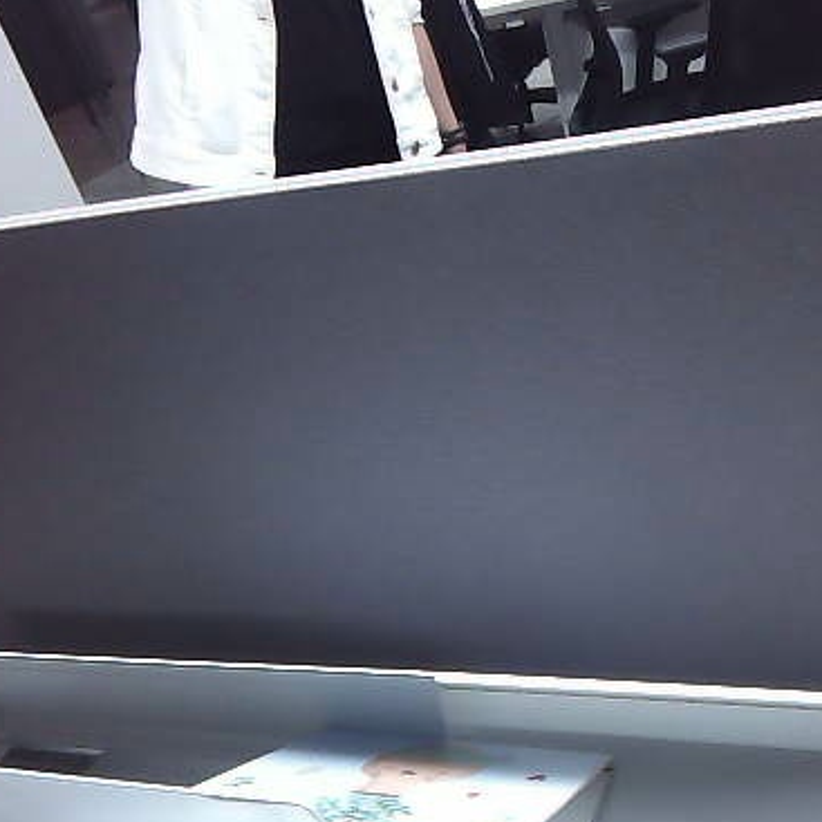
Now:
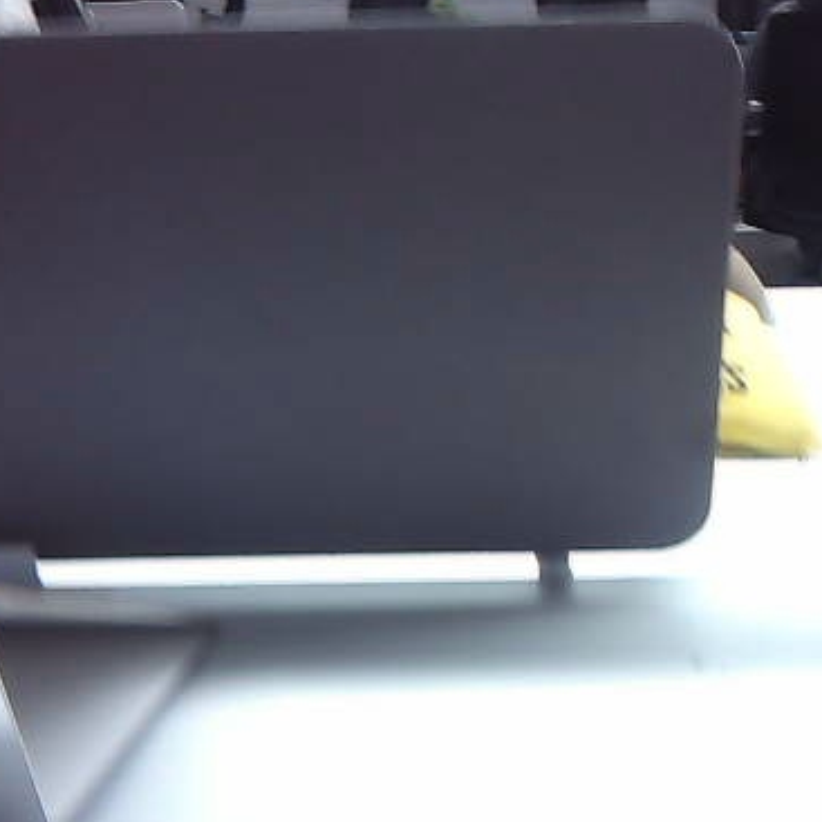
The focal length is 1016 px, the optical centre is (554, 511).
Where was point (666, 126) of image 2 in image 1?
out of view
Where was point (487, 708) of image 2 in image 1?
out of view
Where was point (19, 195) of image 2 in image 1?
[404, 352]
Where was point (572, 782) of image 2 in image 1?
out of view
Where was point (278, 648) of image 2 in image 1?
[679, 799]
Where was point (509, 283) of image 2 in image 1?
out of view
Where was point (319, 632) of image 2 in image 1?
[721, 780]
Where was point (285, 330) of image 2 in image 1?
[679, 471]
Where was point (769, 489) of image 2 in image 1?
out of view
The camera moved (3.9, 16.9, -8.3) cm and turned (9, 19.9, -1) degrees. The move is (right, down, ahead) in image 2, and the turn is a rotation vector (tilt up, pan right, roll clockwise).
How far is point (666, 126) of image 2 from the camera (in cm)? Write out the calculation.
In image 1: out of view, so can't triangulate
Estimated depth ≈ 55.7 cm
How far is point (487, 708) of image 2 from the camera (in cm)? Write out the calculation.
In image 1: out of view, so can't triangulate
Estimated depth ≈ 56.1 cm
